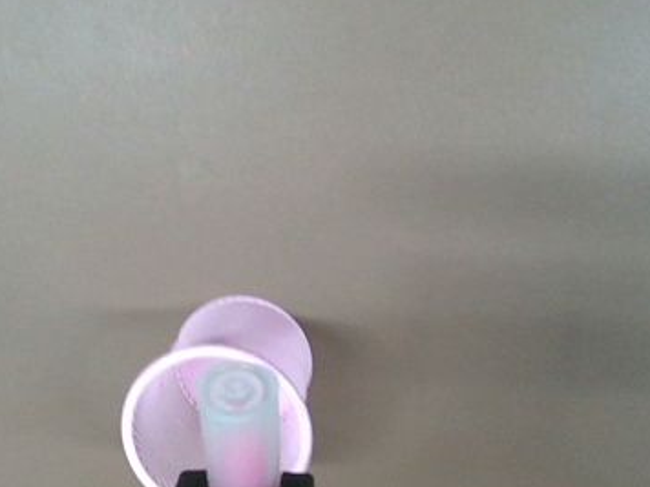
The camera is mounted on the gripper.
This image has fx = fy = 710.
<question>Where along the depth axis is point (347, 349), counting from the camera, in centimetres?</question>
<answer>41.6</answer>
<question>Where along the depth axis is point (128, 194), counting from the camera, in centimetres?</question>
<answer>40.1</answer>
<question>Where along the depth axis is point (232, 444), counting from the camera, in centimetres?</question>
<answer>13.1</answer>
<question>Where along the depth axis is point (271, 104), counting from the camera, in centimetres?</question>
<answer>39.0</answer>
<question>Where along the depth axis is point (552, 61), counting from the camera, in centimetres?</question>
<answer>38.3</answer>
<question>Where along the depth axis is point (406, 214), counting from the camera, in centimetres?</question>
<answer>40.0</answer>
